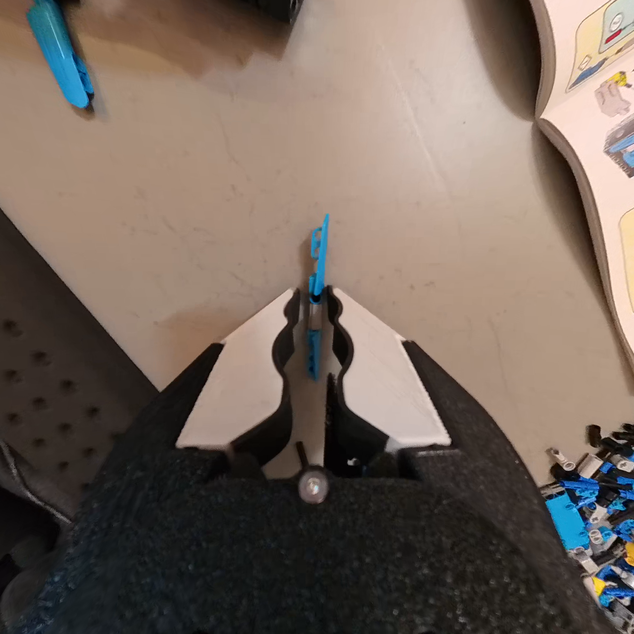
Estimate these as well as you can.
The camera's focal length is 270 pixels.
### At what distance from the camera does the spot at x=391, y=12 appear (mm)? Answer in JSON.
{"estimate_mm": 118}

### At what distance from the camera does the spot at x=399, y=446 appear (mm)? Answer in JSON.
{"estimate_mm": 62}

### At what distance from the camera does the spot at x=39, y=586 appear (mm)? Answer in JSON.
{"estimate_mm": 203}

